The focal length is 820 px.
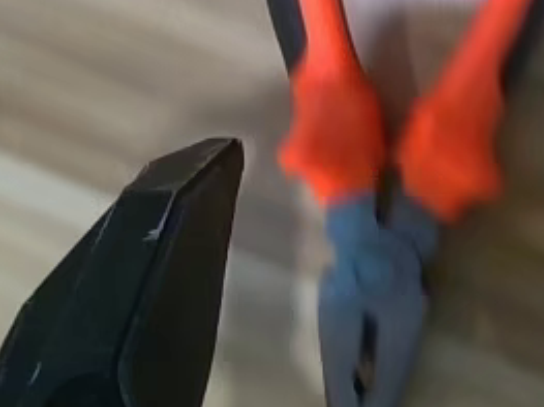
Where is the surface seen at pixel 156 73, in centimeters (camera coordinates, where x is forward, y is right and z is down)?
(17.7, -2.4, -2.8)

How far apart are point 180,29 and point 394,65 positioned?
45 mm

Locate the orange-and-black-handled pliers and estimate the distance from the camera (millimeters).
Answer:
[371, 253], 158 millimeters

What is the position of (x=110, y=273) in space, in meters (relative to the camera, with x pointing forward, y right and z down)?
(0.094, -0.017, 0.007)

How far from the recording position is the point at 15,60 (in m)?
0.184

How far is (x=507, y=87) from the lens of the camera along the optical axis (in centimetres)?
15.2

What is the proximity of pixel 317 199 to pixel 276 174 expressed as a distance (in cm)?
1.0

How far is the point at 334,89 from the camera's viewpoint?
155 mm

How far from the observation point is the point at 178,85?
17.6cm

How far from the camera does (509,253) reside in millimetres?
164

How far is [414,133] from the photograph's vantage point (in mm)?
154

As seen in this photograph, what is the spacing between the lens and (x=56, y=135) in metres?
0.184

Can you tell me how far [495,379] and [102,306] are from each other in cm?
10.4

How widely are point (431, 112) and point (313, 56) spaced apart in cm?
2.5

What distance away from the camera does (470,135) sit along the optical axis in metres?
0.151
